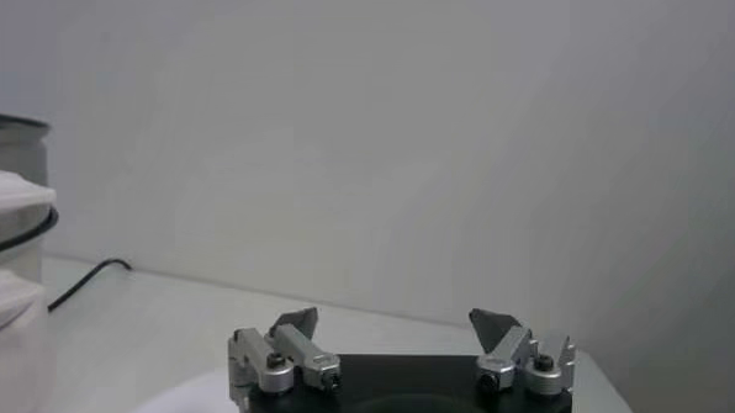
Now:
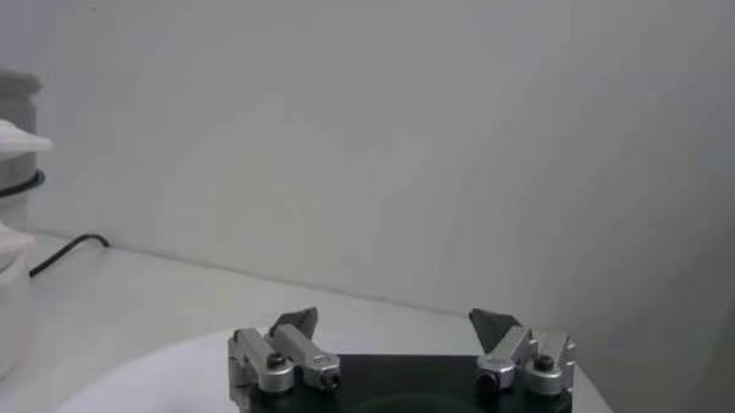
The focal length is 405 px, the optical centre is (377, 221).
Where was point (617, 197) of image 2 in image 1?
[645, 203]
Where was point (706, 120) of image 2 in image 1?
out of view
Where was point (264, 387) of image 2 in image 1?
on the gripper
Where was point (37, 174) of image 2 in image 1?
[51, 213]
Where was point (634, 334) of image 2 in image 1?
[669, 345]
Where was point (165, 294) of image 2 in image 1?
[185, 318]
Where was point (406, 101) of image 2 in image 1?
[418, 113]
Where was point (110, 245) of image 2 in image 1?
[132, 269]
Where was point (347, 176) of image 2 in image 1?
[361, 192]
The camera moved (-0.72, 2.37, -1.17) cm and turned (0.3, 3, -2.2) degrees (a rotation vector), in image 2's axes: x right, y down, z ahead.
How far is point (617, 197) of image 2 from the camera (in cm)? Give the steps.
Same point in image 1: (645, 203)
Lens distortion: small
With the camera's turn undone = (645, 203) rotated by (-0.3, -3, 2.2) degrees = (616, 215)
Shift in y = 215 - 197 = 18 px
Pixels from centre = 215 - 221 = -6 px
Depth = (focal length * move down - pixels from centre * move ahead) / shift = (405 * 2.37 - (-6) * (-1.17)) / 18 = (959.85 - 7.02) / 18 = 952.83 / 18 = 52.9 cm
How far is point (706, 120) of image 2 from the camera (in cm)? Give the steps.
Same point in image 1: out of view, so can't triangulate
Depth by eye ~ 49.6 cm
